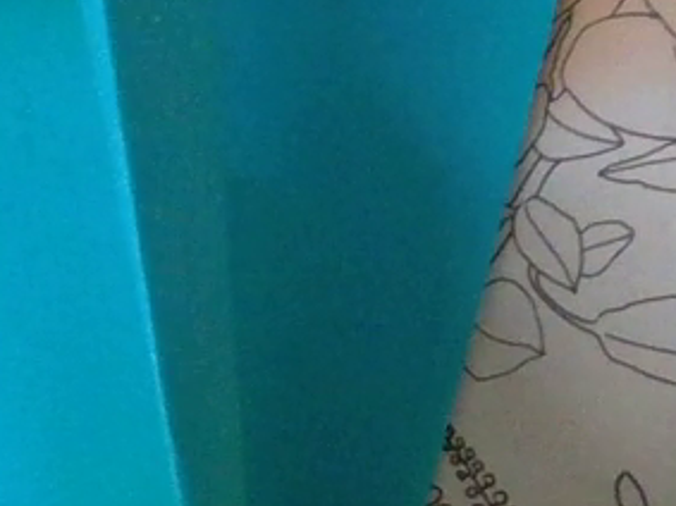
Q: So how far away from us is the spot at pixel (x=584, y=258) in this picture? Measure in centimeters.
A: roughly 9.0cm
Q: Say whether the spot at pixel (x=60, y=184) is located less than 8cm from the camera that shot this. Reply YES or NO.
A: NO
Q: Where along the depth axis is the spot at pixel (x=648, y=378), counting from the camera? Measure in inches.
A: roughly 3.4in
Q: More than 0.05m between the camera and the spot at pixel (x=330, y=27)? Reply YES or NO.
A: YES
